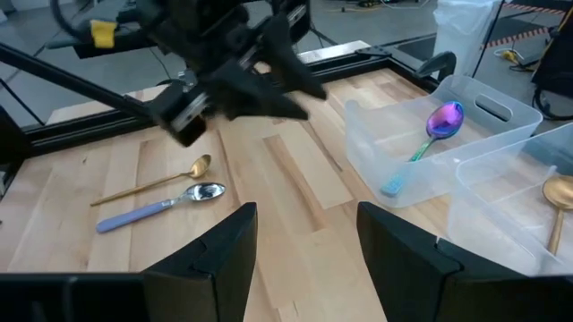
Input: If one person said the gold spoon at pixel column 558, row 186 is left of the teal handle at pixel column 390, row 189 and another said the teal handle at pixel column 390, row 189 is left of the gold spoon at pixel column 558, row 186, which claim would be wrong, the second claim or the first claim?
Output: the first claim
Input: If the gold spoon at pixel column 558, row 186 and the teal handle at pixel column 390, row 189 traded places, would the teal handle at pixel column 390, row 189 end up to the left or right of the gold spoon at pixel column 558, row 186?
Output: right
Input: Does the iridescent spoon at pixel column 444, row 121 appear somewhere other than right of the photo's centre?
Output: no
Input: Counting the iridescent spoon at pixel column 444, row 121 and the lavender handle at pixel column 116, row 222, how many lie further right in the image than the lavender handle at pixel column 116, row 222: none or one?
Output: one
